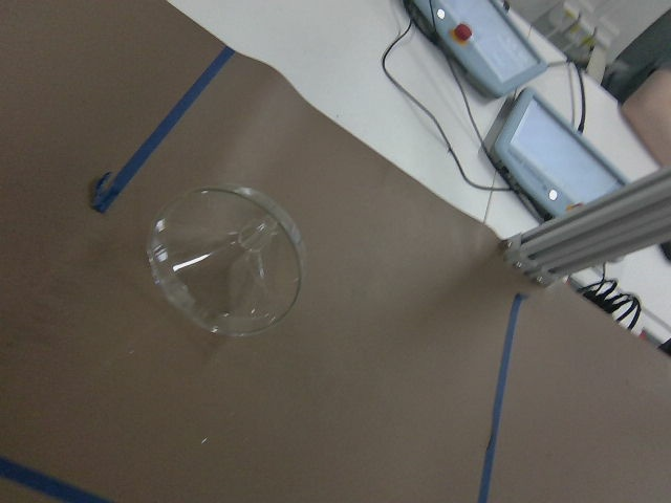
Between the spot at (520, 241) and the spot at (256, 312), the nearer to the camera turns out to be the spot at (256, 312).
The range from the camera to the spot at (399, 187) is 541 mm.
Along the optical axis, the spot at (360, 77) lies beyond the spot at (137, 156) by 343 mm.
The distance separating the spot at (520, 241) and the spot at (568, 246) is roughly 56 mm.
In camera coordinates, the spot at (568, 246) has a depth of 504 mm.
The estimated depth of the spot at (587, 469) from the camera is 533 mm.
